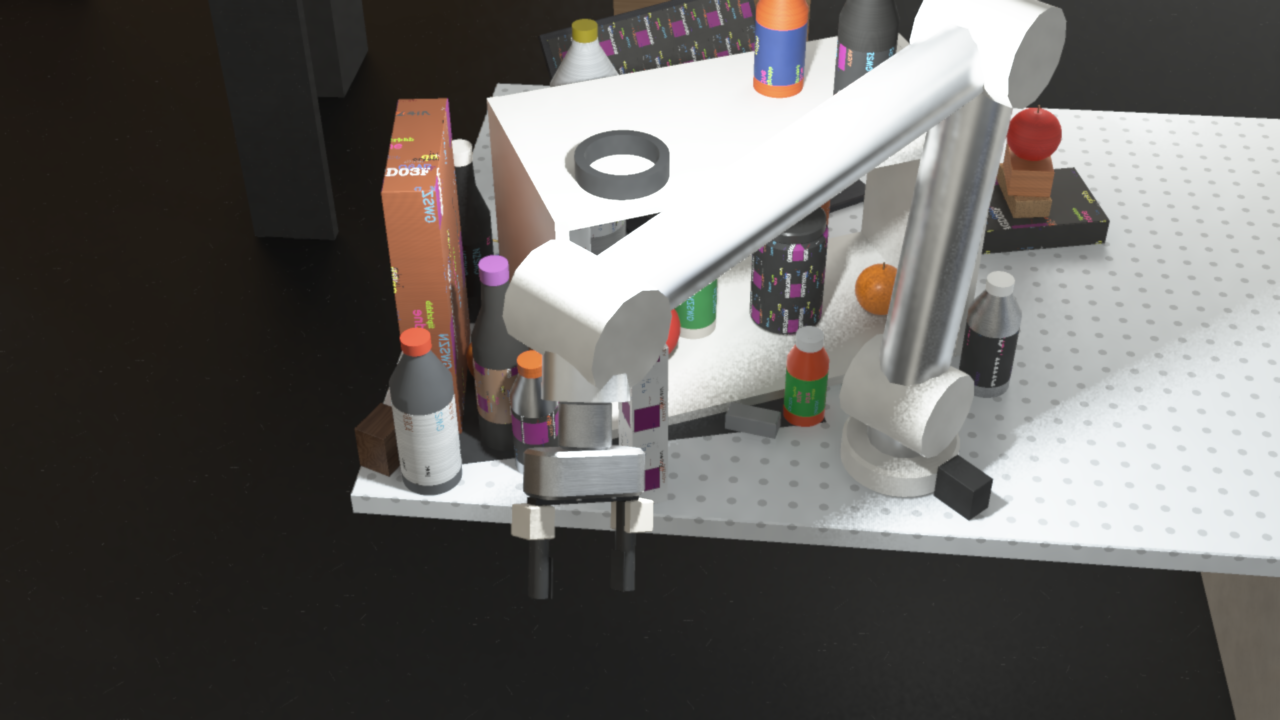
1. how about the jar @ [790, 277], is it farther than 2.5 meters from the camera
no
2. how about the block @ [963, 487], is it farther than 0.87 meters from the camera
yes
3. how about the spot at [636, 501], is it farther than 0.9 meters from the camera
yes
